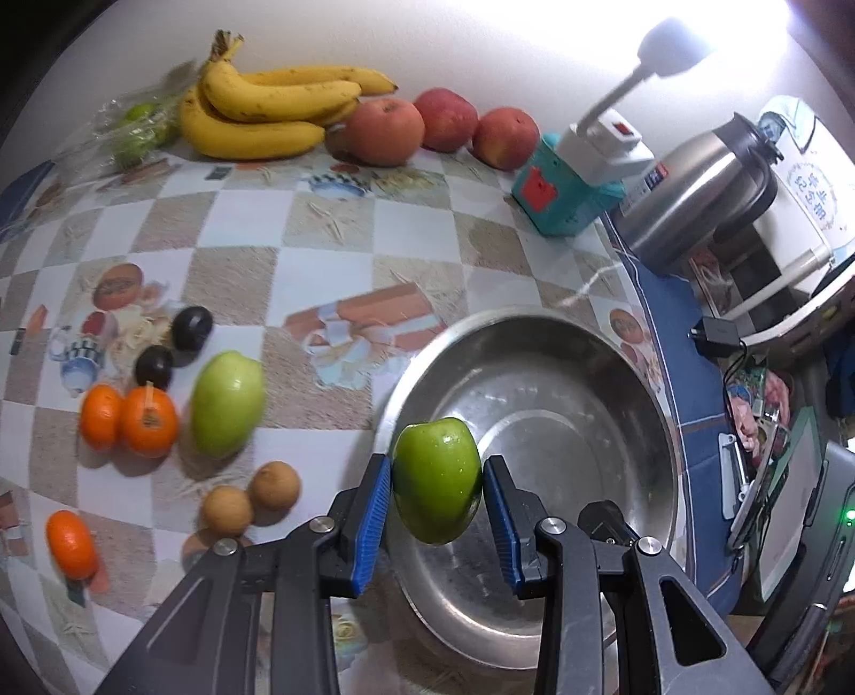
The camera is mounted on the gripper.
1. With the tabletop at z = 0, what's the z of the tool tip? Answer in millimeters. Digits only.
48
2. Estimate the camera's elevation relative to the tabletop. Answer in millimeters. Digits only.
176
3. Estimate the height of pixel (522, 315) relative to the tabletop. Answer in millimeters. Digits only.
32
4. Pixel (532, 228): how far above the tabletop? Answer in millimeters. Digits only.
0
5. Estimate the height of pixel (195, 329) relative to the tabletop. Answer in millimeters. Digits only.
20
